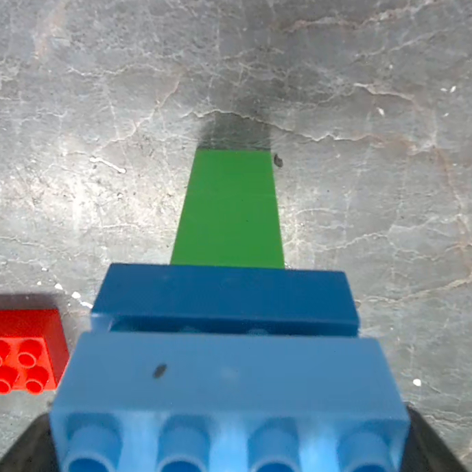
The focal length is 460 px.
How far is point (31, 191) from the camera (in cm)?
20.5
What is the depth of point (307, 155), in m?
0.193
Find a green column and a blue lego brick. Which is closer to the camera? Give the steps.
Green column: at (229, 232), depth ≈ 14.0 cm
Blue lego brick: at (220, 435), depth ≈ 8.1 cm
Depths: 8.1 < 14.0
Closer: blue lego brick
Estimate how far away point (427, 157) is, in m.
0.192
